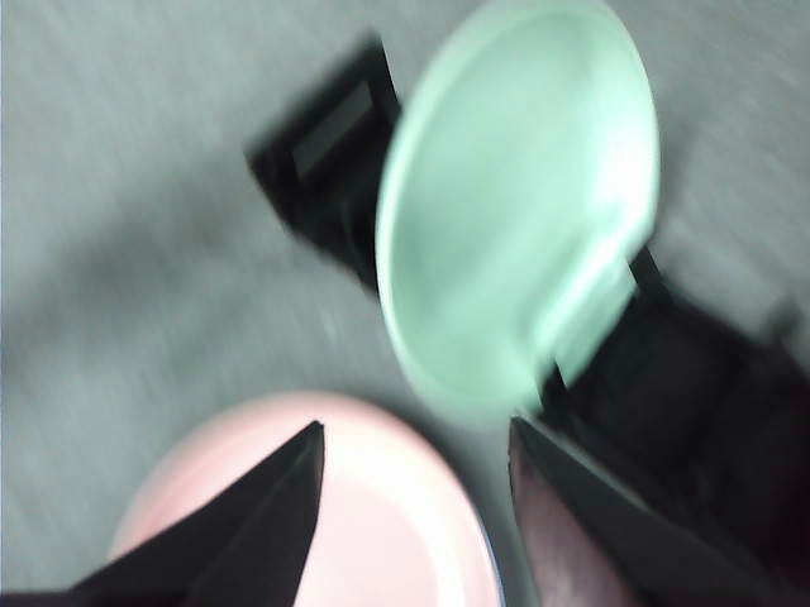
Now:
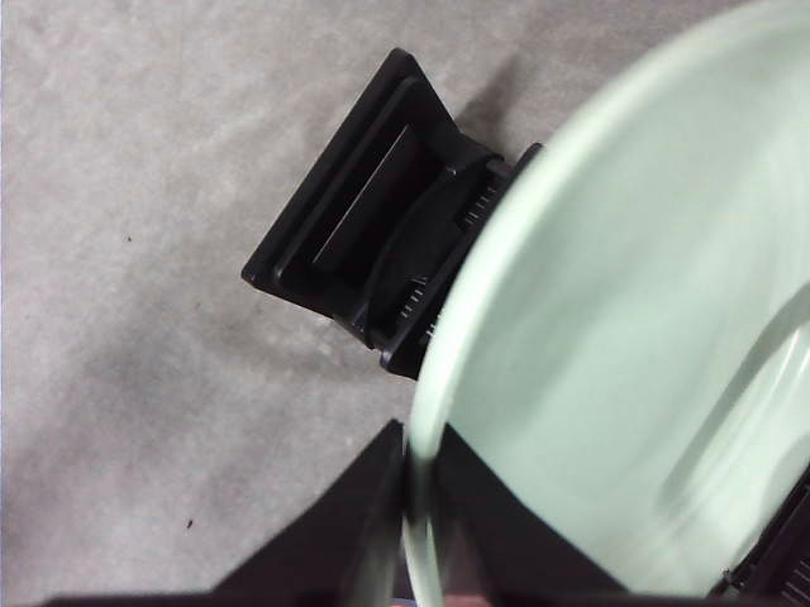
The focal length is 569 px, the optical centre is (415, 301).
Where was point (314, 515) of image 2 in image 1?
on the gripper
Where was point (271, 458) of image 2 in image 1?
[228, 336]
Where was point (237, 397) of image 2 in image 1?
[202, 291]
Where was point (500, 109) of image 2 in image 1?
hidden
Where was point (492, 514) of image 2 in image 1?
on the gripper
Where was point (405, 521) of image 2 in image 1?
on the gripper
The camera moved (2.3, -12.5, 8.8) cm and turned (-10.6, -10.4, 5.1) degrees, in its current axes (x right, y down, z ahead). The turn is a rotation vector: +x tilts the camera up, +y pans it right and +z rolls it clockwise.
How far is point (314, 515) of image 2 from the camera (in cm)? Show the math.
In image 1: it moves with the camera, so can't triangulate
Estimated depth ~ 8.3 cm
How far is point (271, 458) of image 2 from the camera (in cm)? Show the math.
In image 1: (228, 336)
Lens distortion: small
Without the rotation = (228, 336) rotated by (10.6, 10.4, -5.1) degrees = (336, 242)
Parallax in y = 242 - 458 = -216 px
Pixels from centre = 242 - 301 = -59 px
Depth = (focal length * move down - pixels from centre * move ahead) / parallax = (569 * (-12.5) - (-59) * 8.8) / (-216) = (-7112.5 - (-519.2)) / (-216) = -6593.3 / (-216) = 30.5 cm
